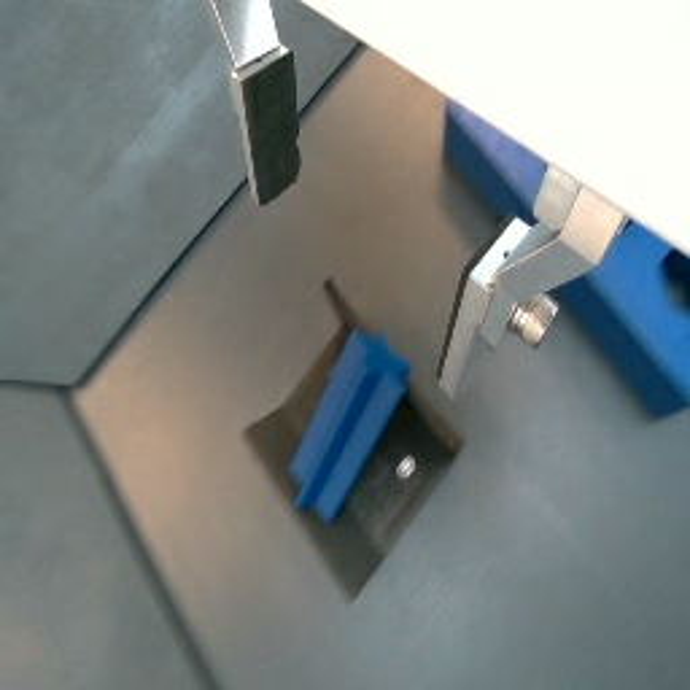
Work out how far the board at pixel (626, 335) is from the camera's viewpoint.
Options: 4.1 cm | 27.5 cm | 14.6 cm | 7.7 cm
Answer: 27.5 cm
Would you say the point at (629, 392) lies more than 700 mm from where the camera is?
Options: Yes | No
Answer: No
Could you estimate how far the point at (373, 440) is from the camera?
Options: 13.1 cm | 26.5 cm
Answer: 26.5 cm
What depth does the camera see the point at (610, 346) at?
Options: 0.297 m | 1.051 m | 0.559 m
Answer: 0.297 m
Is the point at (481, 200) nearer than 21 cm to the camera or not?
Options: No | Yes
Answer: No
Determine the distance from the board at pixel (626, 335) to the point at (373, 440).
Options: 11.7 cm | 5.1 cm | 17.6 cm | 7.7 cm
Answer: 17.6 cm
